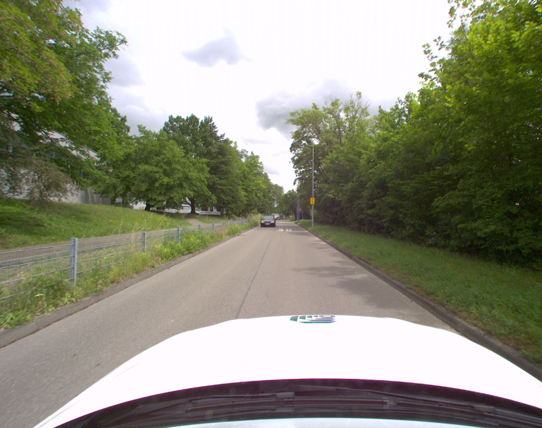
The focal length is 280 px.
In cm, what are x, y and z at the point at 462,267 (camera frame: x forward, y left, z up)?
(548, -413, -114)

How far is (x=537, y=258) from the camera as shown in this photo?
5272 millimetres

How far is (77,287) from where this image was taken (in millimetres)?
5379

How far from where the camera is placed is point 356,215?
660 inches

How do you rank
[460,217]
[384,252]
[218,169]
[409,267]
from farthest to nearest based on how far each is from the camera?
[218,169], [384,252], [460,217], [409,267]

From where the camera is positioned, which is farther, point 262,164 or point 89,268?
point 262,164

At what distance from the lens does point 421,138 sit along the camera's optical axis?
355 inches

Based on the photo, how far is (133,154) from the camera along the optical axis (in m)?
37.7

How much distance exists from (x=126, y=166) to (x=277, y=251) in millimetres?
32428

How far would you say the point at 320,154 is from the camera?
29.9 metres

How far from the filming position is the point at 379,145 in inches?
475

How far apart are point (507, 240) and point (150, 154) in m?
39.9

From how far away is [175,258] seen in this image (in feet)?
30.3

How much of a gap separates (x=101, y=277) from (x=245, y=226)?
20215 millimetres

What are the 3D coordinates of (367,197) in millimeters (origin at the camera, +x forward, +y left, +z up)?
(14099, -5167, 880)

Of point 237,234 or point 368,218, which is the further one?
point 237,234

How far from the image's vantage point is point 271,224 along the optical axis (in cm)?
3380

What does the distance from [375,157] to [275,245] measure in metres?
7.07

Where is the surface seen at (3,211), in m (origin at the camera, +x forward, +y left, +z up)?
(16.02, 13.21, 0.15)

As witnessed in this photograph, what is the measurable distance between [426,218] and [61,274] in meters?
11.9

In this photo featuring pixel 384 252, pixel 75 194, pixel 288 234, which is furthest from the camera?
pixel 288 234

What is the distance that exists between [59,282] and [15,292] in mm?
539

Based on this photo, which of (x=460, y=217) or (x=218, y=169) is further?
(x=218, y=169)
